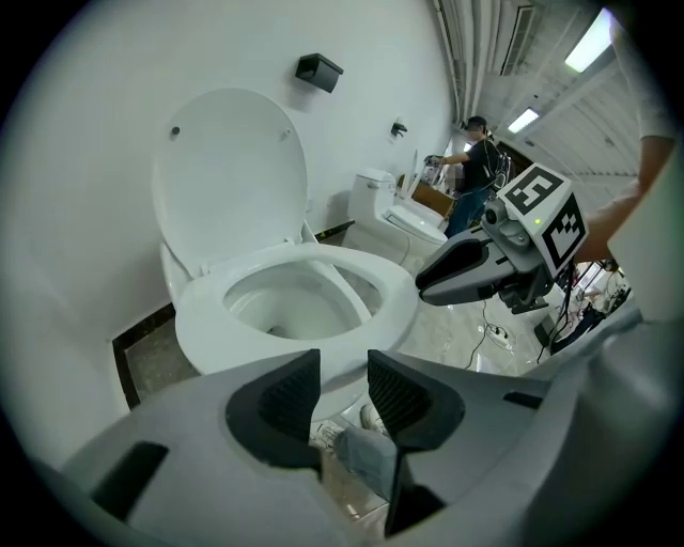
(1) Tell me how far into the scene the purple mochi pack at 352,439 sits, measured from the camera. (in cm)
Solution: I don't see the purple mochi pack anywhere in the frame.
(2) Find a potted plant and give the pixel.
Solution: I don't see any potted plant in this image.
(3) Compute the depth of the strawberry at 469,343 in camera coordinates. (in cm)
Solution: I'd need a view that shows the strawberry, and this one doesn't.
(4) Any lid in view? (yes/no)
Solution: Yes.
